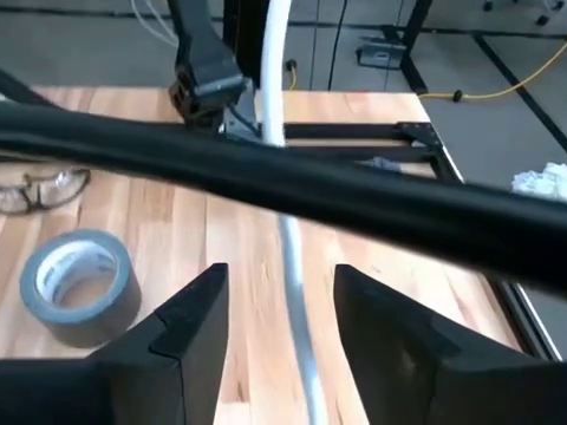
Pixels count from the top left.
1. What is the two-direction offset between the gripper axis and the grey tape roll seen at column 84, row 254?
It's 19.0 centimeters left and 13.2 centimeters down.
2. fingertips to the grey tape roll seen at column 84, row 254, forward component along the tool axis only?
27.7 centimeters forward.
